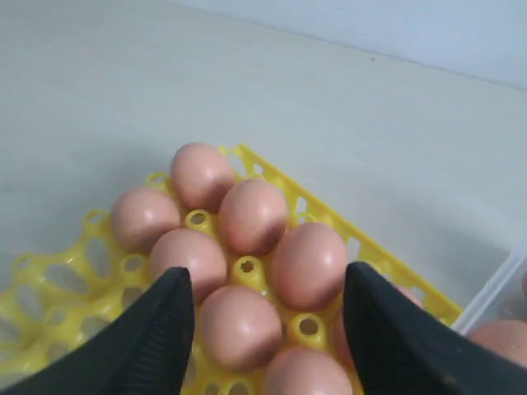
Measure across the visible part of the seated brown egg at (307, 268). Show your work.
Physical size ≈ 4.7 cm
Edge pixels: (299, 310), (317, 223)
Apparent size = sqrt((317 - 299)^2 + (310 - 223)^2) = 89 px
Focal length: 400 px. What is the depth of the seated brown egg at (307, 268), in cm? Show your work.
Distance from the camera = focal length * physical size / apparent size = 400 * 4.7 / 89 = 21.1 cm
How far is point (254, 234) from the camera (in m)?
0.233
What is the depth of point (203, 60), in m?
0.462
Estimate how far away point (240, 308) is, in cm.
19.4
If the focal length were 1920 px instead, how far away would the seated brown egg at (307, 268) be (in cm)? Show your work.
Distance from the camera = focal length * physical size / apparent size = 1920 * 4.7 / 89 = 101.4 cm
